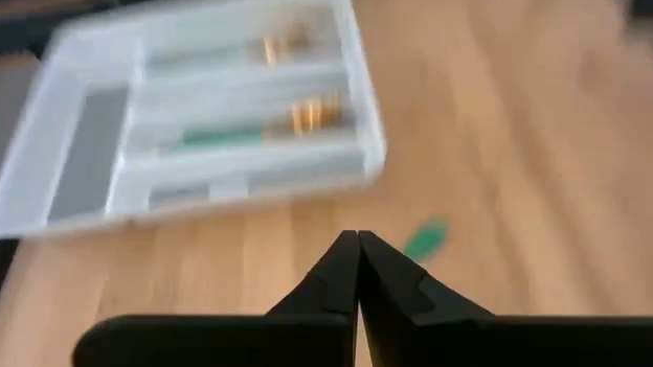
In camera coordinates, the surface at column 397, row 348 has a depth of 6.8cm.
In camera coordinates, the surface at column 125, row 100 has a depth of 45.9cm.
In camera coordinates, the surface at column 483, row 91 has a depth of 39.3cm.
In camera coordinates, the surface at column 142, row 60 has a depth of 47.2cm.
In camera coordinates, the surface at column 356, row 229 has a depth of 32.9cm.
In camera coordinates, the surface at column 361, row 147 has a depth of 35.0cm.
